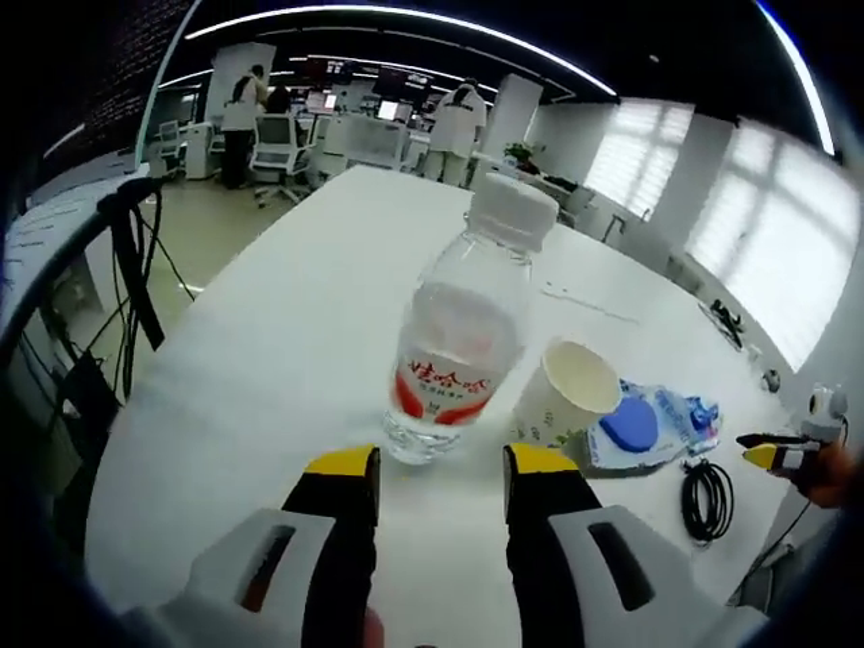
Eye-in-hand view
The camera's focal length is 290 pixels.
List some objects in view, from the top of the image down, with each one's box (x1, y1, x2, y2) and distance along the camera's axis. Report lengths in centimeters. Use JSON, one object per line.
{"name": "computer monitor", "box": [306, 90, 325, 112], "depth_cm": 222.2}
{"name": "computer monitor", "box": [377, 100, 400, 120], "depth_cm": 244.1}
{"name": "white office chair", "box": [250, 115, 315, 208], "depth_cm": 178.8}
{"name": "green potted plant", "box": [504, 143, 537, 173], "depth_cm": 311.1}
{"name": "clear plastic water bottle", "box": [383, 173, 558, 464], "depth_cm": 10.6}
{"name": "white office chair", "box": [559, 186, 597, 231], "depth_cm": 286.4}
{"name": "white paper cup", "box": [514, 340, 621, 447], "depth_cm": 21.1}

